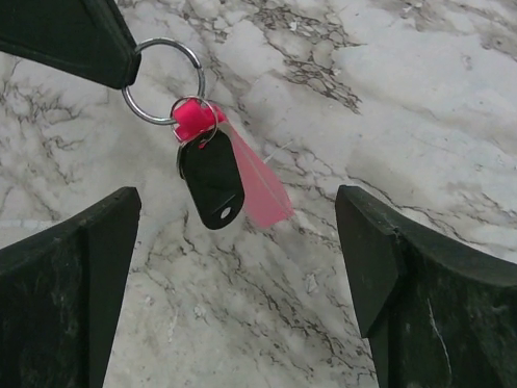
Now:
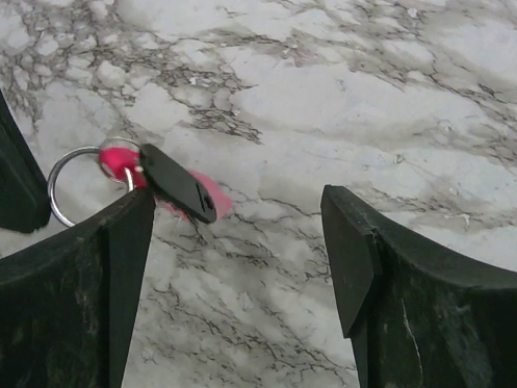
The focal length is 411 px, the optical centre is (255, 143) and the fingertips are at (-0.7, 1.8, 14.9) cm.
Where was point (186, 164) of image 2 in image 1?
[270, 120]
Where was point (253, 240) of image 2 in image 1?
[331, 220]
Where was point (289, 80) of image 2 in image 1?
[405, 45]
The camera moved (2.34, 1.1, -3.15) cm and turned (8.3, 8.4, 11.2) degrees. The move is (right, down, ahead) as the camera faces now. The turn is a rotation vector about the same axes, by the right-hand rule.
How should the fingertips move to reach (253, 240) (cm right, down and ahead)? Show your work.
Match in image 1: (331, 220)
Lens distortion: small
With the camera's turn undone = (331, 220) rotated by (-8.3, -8.4, -11.2) degrees = (291, 270)
Disparity in x = 291 − 253 = 38 px
Pixels from centre = 291 − 255 = 36 px
Depth = (focal length × move right − pixels from centre × move ahead) ÷ disparity = (411 × 2.34 − 36 × (-3.15)) ÷ 38 = (961.74 − (-113.4)) ÷ 38 = 1075.14 ÷ 38 = 28.3 cm
Right of the camera = (x − centre x) × depth ÷ focal length = (253 − 255) × 28.3 ÷ 411 = -0.1 cm
Down from the camera = (y − centre y) × depth ÷ focal length = (240 − 143) × 28.3 ÷ 411 = 6.7 cm
Offset = (right, down, depth) − fingertips = (-0.1, 6.7, 28.3) − (-0.7, 1.8, 14.9) = (0.6, 4.9, 13.4) cm
Is that point where the fingertips would close? no
